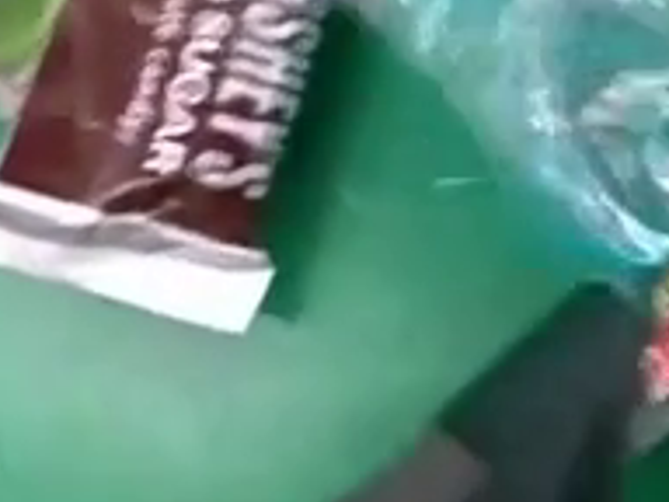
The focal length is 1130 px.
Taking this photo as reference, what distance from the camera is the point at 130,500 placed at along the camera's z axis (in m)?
0.126

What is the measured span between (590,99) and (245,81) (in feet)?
0.106

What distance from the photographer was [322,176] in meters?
0.118

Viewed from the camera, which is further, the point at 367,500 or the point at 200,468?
the point at 200,468

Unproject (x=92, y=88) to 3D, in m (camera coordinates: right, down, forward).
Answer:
(-0.021, -0.015, 0.111)

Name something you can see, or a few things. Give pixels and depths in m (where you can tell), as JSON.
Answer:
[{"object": "clear-wrapped candy", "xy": [611, 71]}, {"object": "brown bar", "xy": [165, 33], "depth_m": 0.109}]

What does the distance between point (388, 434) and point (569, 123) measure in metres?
0.037

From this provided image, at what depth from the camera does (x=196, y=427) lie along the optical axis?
0.123m

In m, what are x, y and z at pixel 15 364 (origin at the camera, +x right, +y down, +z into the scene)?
(-0.032, 0.011, 0.131)

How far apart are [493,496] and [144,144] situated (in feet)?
0.187

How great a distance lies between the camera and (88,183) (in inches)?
4.40

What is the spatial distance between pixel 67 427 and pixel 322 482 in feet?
0.092

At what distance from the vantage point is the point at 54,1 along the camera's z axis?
117 millimetres

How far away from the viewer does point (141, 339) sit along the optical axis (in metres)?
0.125

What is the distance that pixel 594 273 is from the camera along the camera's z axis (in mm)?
103

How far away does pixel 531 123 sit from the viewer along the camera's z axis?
10.0cm

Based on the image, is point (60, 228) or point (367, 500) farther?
point (60, 228)

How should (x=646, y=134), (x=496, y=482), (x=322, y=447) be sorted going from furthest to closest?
(x=322, y=447)
(x=646, y=134)
(x=496, y=482)
